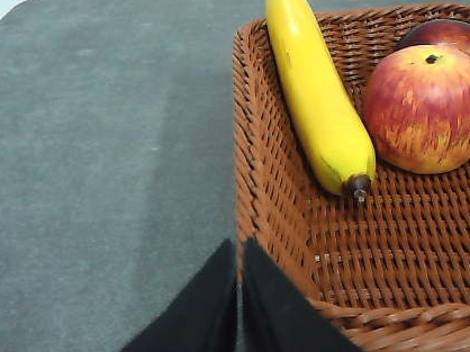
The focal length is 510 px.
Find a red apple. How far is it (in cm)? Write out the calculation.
Position in the image: (425, 102)
Endpoints: (426, 45), (426, 173)
Span in the image = 173 - 45 = 128 px
Physical span: about 7.5 cm
Depth = focal length * physical span / span in the image = 510 * 7.5 / 128 = 29.9 cm
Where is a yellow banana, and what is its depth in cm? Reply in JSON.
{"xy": [330, 129], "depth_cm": 28.4}
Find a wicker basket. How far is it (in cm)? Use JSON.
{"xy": [460, 264], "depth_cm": 25.3}
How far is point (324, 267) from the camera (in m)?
0.26
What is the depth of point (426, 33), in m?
0.34
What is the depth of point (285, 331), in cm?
8.1
